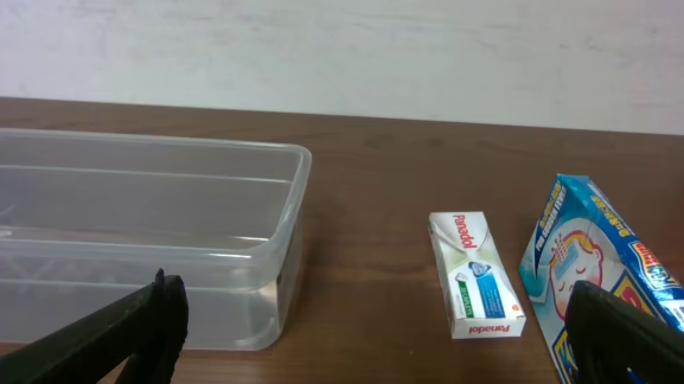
For my lab report, what is the width of the white Panadol box in centimeters?
5 cm
